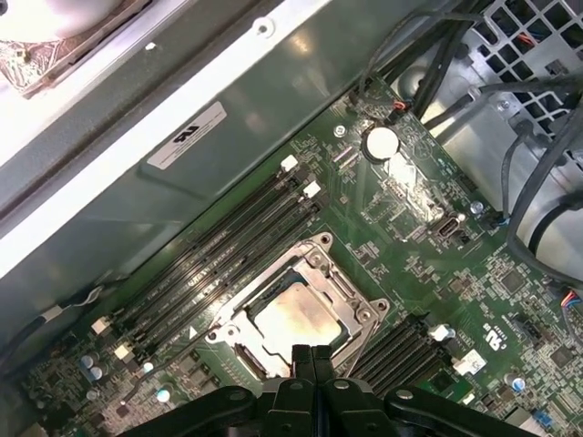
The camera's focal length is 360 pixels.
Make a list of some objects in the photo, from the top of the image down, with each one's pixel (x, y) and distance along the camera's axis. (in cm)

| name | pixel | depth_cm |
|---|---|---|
| black cable | [572, 83] | 19.0 |
| black cable | [465, 101] | 24.6 |
| black cable | [570, 132] | 16.4 |
| black cable | [506, 167] | 24.5 |
| black cable | [574, 202] | 23.8 |
| green motherboard | [410, 230] | 23.1 |
| black RAM slot | [161, 308] | 22.8 |
| black cable | [189, 348] | 20.2 |
| black RAM slot | [405, 354] | 22.6 |

